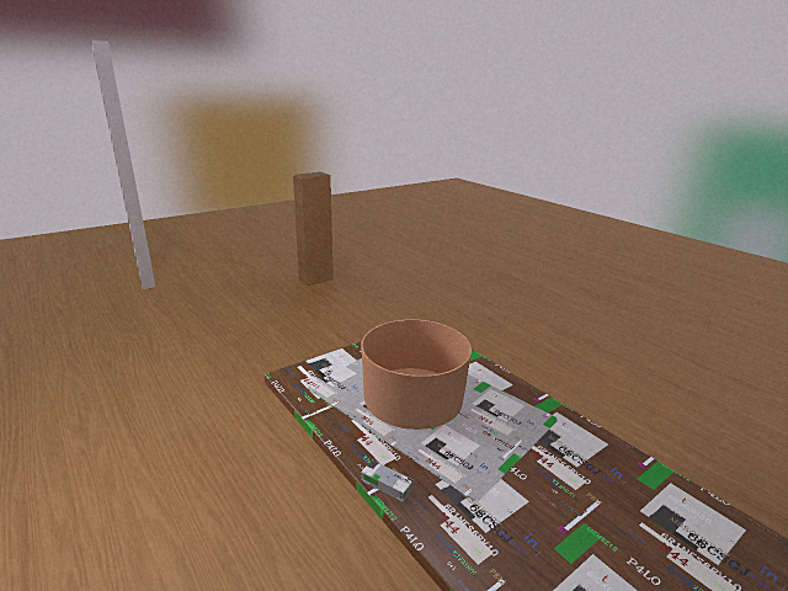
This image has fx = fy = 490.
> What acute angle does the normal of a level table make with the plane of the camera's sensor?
25 deg
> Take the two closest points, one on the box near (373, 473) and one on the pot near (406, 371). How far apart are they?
130mm
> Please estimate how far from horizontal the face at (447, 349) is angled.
87 deg
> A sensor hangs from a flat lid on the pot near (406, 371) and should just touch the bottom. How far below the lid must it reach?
136mm
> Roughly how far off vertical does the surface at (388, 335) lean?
3 deg
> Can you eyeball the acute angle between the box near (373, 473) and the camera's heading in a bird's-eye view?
59 deg
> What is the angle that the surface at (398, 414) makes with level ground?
87 deg
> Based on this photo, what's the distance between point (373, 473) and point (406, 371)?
372mm
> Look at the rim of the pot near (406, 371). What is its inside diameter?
238mm
